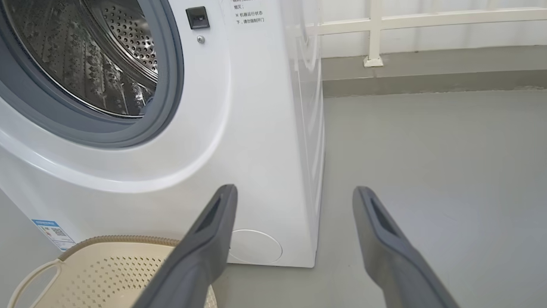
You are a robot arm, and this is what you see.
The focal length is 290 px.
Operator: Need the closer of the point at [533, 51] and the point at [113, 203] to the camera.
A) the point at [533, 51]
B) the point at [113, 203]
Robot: B
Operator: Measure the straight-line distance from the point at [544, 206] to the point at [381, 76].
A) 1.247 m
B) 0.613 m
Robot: B
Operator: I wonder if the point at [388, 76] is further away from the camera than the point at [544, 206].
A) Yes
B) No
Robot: A
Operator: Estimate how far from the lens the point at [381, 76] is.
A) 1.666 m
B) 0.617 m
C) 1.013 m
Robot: C
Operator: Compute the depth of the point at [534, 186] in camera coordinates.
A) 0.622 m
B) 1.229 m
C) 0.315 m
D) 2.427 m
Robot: A
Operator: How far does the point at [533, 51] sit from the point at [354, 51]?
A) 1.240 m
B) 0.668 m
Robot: B
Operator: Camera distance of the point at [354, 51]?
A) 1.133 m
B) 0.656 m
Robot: A
